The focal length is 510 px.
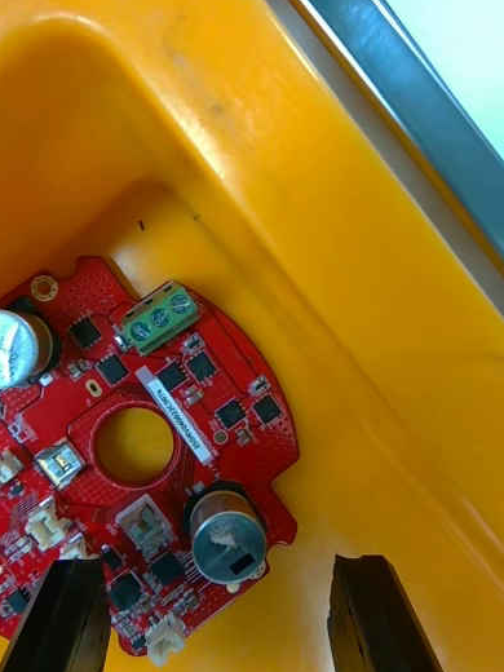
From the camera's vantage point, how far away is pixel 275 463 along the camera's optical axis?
127 millimetres

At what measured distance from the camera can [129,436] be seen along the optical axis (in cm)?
12.4

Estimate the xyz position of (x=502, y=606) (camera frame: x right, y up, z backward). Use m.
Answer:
(0.067, -0.073, -0.140)

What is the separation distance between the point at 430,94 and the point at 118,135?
7.5 cm

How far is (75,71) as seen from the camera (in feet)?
0.208

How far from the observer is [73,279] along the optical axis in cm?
11.6

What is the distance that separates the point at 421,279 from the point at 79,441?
0.290 ft

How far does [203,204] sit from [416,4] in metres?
0.067

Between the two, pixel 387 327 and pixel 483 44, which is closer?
pixel 387 327

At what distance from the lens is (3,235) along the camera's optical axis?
9.2 cm

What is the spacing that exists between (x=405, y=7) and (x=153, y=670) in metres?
0.180

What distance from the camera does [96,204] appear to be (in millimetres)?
110

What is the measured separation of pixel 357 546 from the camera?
0.136 m

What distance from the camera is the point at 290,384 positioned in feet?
0.424

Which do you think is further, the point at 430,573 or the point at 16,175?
the point at 430,573

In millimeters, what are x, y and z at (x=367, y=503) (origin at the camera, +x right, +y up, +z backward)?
(30, -44, -134)

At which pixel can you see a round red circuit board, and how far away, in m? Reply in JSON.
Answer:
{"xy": [119, 450], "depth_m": 0.123}

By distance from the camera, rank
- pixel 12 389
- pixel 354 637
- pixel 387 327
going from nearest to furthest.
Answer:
1. pixel 387 327
2. pixel 354 637
3. pixel 12 389
